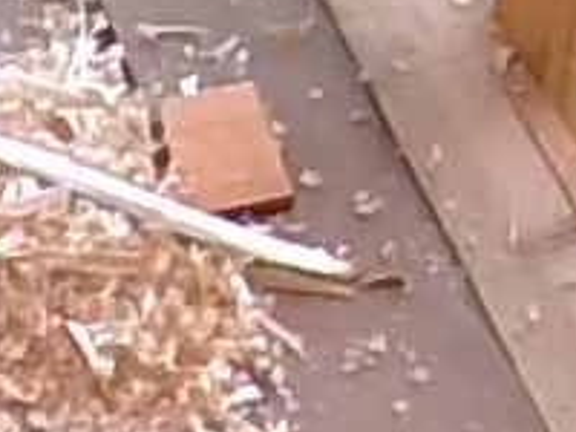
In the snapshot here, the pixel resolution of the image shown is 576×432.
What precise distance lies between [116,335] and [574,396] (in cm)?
17.5

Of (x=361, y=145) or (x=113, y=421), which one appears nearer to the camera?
(x=113, y=421)

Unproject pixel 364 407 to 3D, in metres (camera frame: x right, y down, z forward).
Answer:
(0.029, 0.072, 0.623)

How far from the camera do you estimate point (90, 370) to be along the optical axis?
24.39 inches

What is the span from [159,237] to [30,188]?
0.055m

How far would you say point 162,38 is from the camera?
0.736 metres

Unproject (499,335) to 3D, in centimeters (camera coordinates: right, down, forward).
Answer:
(8.2, 4.6, 64.9)

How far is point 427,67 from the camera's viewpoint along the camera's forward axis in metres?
0.732

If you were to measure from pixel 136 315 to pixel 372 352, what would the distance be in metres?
0.092

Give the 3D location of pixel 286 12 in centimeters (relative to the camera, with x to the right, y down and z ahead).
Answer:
(-0.1, -9.0, 74.6)

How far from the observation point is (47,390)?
2.035ft

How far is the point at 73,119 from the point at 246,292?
0.367 ft

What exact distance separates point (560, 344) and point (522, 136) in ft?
0.352

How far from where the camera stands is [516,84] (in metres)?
0.734

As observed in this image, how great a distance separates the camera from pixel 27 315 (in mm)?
624

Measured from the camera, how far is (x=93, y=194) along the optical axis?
65.8 centimetres

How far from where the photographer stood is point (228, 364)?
2.063 feet

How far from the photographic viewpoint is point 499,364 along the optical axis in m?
0.640

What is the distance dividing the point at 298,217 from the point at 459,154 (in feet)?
0.257
